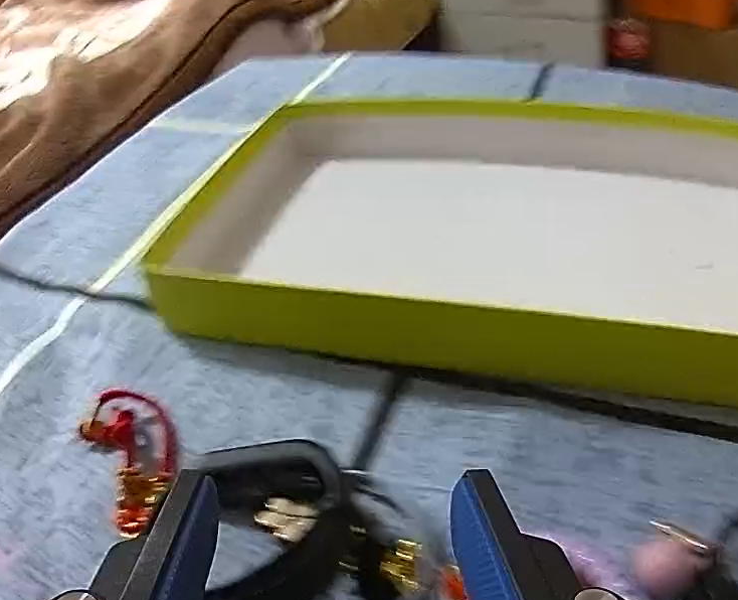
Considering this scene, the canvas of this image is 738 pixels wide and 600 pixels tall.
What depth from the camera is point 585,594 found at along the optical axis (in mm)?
77

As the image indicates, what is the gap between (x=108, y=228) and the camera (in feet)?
1.026

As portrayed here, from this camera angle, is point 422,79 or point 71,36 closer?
point 422,79

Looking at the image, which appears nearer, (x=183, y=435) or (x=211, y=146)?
(x=183, y=435)

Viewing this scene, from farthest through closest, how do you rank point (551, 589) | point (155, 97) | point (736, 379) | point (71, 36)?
point (71, 36) → point (155, 97) → point (736, 379) → point (551, 589)

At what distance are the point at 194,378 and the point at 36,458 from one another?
2.71 inches

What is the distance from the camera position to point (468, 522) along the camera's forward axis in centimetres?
10.5

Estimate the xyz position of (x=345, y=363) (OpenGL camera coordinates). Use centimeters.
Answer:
(-0.8, -2.3, -21.8)

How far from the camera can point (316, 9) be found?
3.394 feet

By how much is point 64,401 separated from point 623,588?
208 mm

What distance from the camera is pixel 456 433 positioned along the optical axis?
18.7 cm

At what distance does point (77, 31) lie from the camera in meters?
1.036

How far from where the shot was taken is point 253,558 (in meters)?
0.164

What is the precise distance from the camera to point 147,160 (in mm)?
369

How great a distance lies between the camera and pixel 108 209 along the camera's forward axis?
0.329 meters

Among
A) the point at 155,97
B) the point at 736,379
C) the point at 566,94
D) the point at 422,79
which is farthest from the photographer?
the point at 155,97

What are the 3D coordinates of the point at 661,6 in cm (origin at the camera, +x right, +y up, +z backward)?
(73.2, 73.1, -129.3)

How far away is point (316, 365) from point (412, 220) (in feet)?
0.299

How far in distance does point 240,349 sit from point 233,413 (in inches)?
1.19

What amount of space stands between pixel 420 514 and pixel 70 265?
224 millimetres

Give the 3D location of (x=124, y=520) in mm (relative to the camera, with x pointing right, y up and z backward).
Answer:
(-76, -68, -173)

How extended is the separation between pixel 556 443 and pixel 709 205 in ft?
0.520

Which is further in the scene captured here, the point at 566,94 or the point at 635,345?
the point at 566,94
